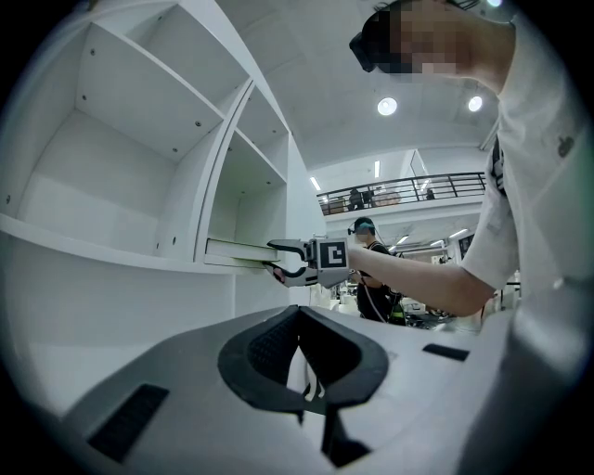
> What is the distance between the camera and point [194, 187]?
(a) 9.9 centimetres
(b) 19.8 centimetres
(b)
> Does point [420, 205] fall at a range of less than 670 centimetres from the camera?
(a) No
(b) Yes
(b)
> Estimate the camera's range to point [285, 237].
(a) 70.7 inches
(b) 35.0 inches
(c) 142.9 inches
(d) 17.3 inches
(d)
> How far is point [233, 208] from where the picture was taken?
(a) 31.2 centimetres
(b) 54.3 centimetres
(b)
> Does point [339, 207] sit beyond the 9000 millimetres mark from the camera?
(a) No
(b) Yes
(a)
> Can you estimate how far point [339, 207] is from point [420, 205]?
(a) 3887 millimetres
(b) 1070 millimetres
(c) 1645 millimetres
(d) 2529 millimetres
(d)
